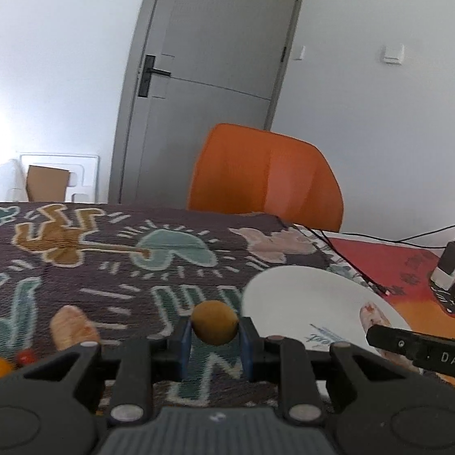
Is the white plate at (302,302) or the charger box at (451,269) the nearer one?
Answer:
Comparing the white plate at (302,302) with the charger box at (451,269), the nearer to the camera is the white plate.
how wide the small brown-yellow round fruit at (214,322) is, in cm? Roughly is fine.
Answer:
The small brown-yellow round fruit at (214,322) measures 2 cm across.
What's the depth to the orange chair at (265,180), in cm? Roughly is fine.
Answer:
From where the picture was taken, the orange chair at (265,180) is about 84 cm away.
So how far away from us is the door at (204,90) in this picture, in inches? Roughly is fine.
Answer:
The door at (204,90) appears at a camera distance of 59 in.
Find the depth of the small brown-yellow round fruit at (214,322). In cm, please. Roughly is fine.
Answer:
The camera sees the small brown-yellow round fruit at (214,322) at a depth of 14 cm.
